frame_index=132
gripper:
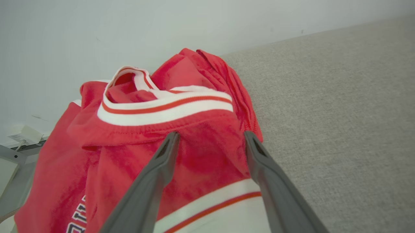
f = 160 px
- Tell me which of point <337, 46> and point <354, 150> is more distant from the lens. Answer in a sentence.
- Of point <337, 46> and point <354, 150>, the more distant from the viewpoint is point <337, 46>.
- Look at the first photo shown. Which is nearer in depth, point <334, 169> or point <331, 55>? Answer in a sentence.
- The nearer to the camera, of point <334, 169> and point <331, 55>, is point <334, 169>.
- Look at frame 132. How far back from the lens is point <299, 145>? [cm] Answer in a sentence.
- Point <299, 145> lies at roughly 12.8 cm from the camera.
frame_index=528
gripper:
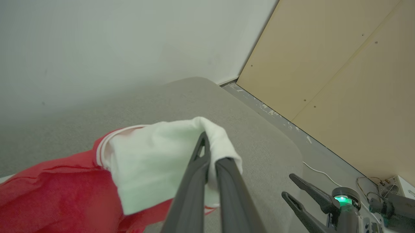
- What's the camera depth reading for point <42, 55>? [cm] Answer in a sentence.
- Judging by eye, point <42, 55> is 34.1 cm from the camera.
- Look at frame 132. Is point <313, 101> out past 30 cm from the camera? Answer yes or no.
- No.
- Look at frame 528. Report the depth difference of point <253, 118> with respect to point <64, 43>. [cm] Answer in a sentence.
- From the viewpoint, point <253, 118> is farther than point <64, 43> by approximately 16.0 cm.
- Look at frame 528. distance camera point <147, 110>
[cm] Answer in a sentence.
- Seen from the camera, point <147, 110> lies at a depth of 38.7 cm.
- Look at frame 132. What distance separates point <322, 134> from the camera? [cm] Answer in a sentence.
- Point <322, 134> sits 12.5 cm from the camera.
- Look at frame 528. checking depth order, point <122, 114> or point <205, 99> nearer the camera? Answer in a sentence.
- Between point <122, 114> and point <205, 99>, the one closer to the camera is point <122, 114>.
